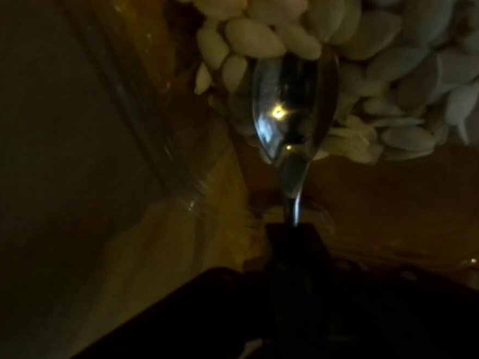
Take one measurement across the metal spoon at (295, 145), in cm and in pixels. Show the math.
True size ≈ 6.5 cm
Opposite edges: (295, 54), (295, 221)
Size in pixels = 221 - 54 = 167 px
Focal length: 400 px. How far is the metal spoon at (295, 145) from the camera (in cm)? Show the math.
Distance from the camera = focal length × true size / size in pixels = 400 × 6.5 / 167 = 15.6 cm
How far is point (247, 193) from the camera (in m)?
0.283
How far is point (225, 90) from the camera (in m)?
0.160
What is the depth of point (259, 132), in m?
0.154
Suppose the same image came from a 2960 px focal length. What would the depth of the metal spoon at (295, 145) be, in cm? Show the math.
Distance from the camera = focal length × true size / size in pixels = 2960 × 6.5 / 167 = 115.2 cm
